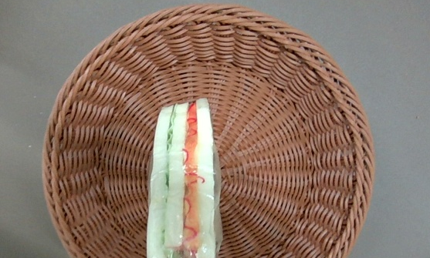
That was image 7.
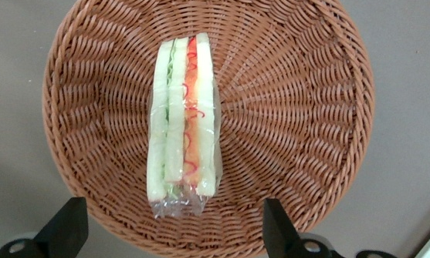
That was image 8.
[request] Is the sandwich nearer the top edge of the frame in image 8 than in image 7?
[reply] Yes.
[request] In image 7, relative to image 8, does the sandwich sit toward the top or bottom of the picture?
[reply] Bottom.
